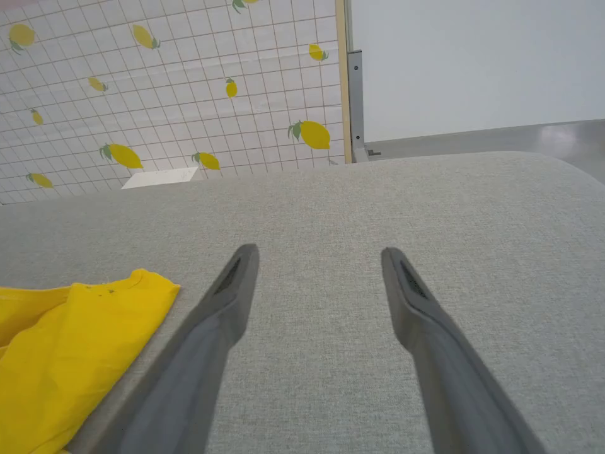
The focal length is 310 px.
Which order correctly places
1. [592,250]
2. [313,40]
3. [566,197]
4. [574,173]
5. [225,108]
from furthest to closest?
[225,108] → [313,40] → [574,173] → [566,197] → [592,250]

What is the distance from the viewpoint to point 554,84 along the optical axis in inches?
36.03

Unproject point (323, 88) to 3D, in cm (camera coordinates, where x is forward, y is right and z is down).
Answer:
(78.9, 5.5, -35.5)

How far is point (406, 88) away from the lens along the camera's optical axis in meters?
0.943

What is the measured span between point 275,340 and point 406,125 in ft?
3.198

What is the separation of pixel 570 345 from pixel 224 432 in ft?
0.754

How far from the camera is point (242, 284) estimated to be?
8.6 centimetres

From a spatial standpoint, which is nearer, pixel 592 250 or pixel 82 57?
pixel 592 250

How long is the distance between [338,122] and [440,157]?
472 mm

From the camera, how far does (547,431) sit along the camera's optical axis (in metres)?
0.159

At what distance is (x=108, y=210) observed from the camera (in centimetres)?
39.4

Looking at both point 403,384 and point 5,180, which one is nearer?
point 403,384

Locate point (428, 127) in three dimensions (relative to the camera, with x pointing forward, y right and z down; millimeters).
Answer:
(1019, 423, -332)

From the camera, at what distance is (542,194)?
331 mm

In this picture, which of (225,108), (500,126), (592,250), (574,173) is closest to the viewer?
(592,250)

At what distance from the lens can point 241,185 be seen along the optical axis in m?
0.411

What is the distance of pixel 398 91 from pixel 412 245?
82.7 centimetres

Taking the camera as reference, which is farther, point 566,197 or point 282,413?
point 566,197

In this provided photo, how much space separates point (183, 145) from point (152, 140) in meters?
0.092

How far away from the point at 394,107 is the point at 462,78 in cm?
21.1

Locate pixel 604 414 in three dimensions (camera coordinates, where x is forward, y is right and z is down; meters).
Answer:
(0.164, 0.173, 0.108)

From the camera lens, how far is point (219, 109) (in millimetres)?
837

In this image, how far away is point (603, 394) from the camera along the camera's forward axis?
0.570 ft
